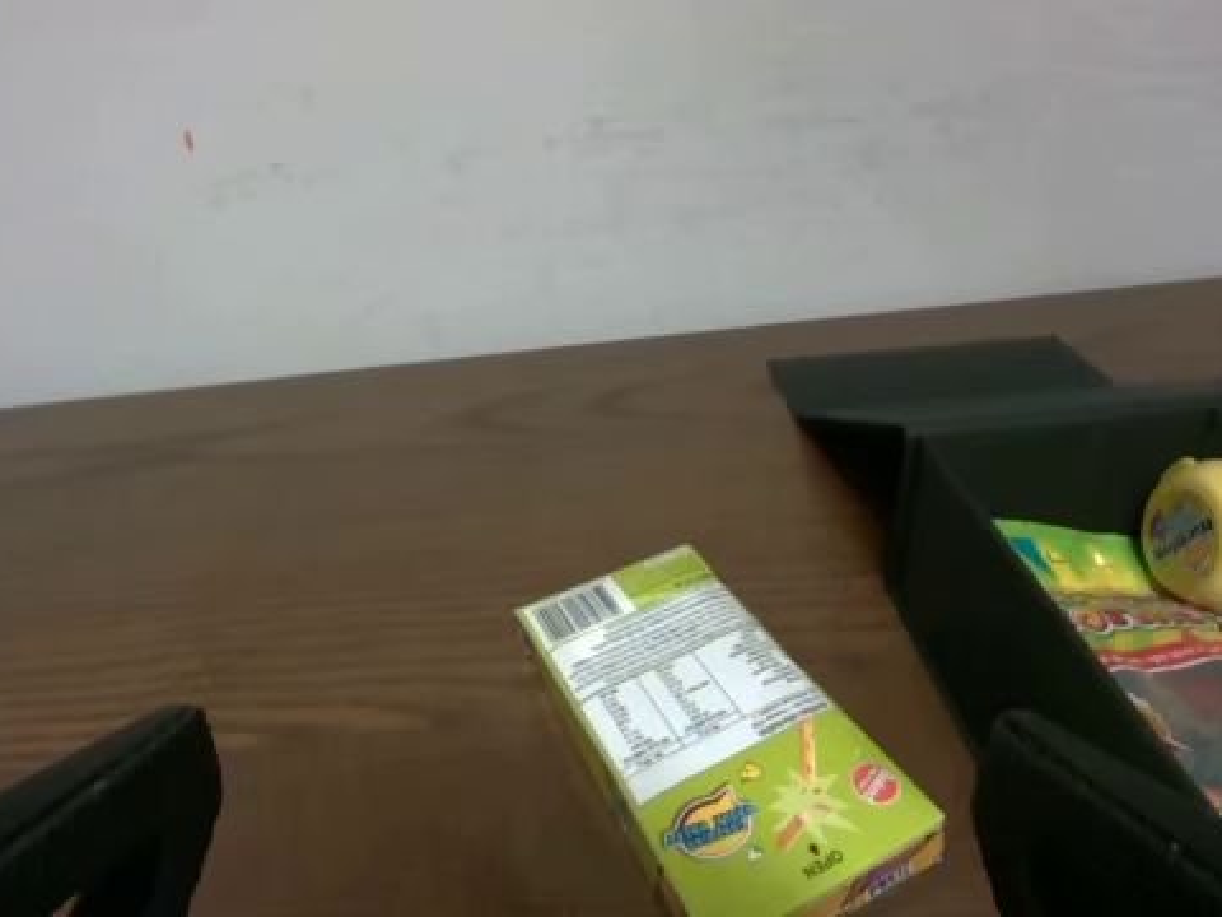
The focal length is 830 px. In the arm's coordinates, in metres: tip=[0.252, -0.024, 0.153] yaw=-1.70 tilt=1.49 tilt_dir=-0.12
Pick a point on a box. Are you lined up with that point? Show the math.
Box: at (777, 818)
Where the gripper would land if lowered vertically: below the picture
Error right in the picture ≈ 0.046 m
Error up in the picture ≈ 0.089 m
Picture right, in the arm's axes = (cos(yaw), sin(yaw)) = (cos(-1.70), sin(-1.70)) = (-0.129, -0.992)
Picture up, in the arm's axes = (-sin(yaw), cos(yaw)) = (0.992, -0.129)
Move = error right · picture right + error up · picture up = 0.046 · (-0.129, -0.992) + 0.089 · (0.992, -0.129) = (0.082, -0.057) m
New position = tip + move = (0.252, -0.024) + (0.082, -0.057) = (0.334, -0.081) m
Length of the move = √(0.082² + (-0.057)²) = 0.100 m
Lined up (within 0.02 m)? 0.100 ≥ 0.02, so no
